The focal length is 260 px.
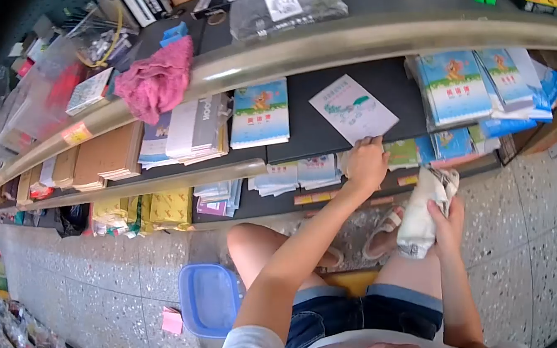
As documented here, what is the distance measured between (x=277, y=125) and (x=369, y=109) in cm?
22.5

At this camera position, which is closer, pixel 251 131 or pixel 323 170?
pixel 251 131

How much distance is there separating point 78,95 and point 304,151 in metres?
0.507

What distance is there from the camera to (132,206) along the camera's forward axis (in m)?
0.955

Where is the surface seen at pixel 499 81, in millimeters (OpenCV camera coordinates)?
(563, -226, 432)

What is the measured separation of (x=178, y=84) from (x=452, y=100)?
0.558 m

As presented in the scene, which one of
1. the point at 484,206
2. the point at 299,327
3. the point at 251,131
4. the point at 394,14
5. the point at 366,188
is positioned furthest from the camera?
the point at 484,206

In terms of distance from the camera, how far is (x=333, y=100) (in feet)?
1.973

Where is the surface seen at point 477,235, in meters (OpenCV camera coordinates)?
(0.905, 0.308, 0.886)

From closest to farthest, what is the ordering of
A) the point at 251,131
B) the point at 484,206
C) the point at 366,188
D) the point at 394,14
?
1. the point at 394,14
2. the point at 366,188
3. the point at 251,131
4. the point at 484,206

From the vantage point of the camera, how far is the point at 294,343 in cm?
49.7

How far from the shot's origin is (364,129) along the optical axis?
55.4 centimetres

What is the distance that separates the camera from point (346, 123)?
57.0cm

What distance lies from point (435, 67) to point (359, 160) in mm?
329

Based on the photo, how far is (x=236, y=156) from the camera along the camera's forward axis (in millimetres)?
627

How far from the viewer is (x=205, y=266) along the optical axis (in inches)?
41.42

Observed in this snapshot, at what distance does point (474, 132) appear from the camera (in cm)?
81.2

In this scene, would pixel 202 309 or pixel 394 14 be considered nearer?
pixel 394 14

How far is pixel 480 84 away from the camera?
437 millimetres

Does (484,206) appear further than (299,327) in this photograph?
Yes

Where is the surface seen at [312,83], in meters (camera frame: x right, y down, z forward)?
(0.087, -0.235, 0.627)

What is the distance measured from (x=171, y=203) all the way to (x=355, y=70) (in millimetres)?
919

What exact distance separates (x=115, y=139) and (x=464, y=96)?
3.252ft
